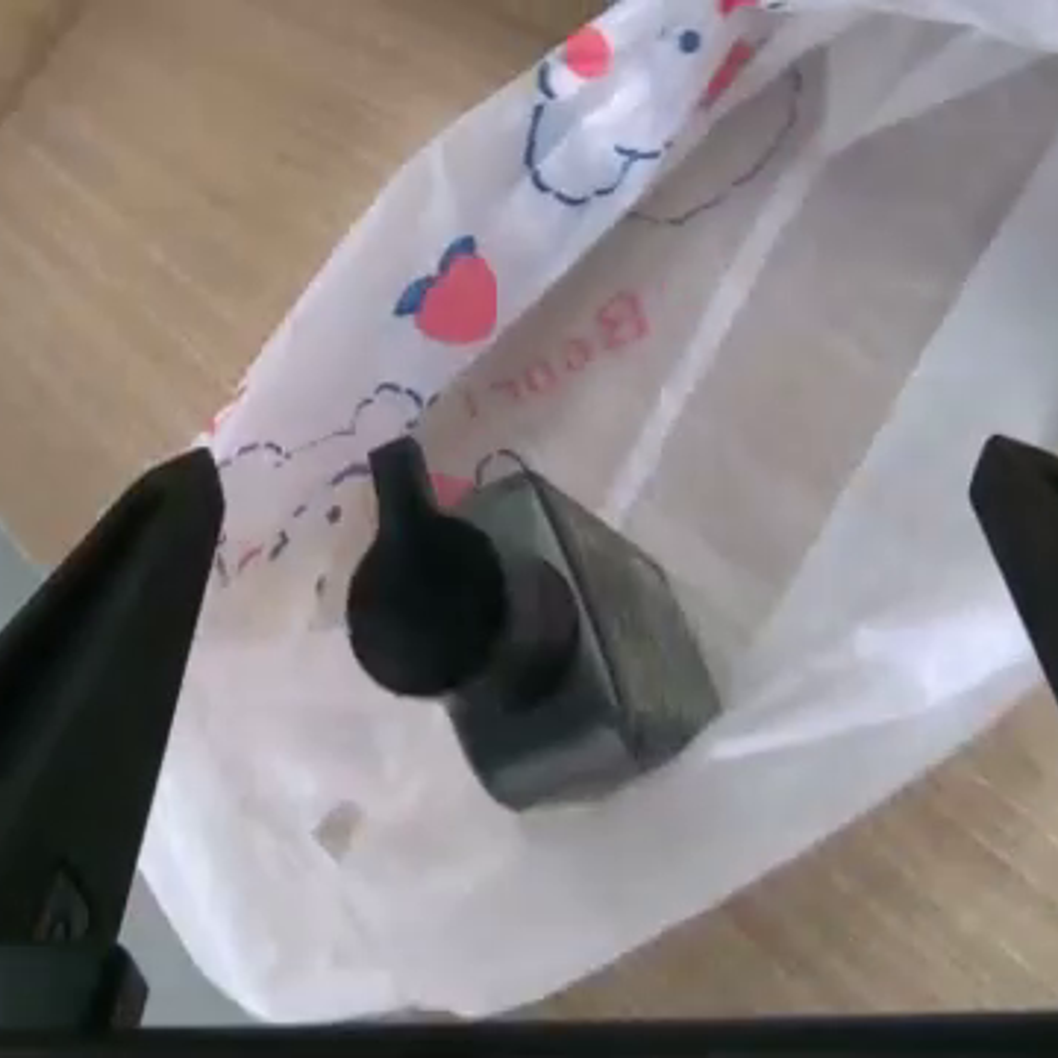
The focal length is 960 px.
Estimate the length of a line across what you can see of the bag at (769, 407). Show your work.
Actual span ≈ 20.7 cm
Edges: (522, 77), (998, 712)
Span in pixels = √((998 - 522)² + (712 - 77)²) = 794 px
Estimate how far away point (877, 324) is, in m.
0.266
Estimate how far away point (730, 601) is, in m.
0.264
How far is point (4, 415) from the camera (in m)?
0.408
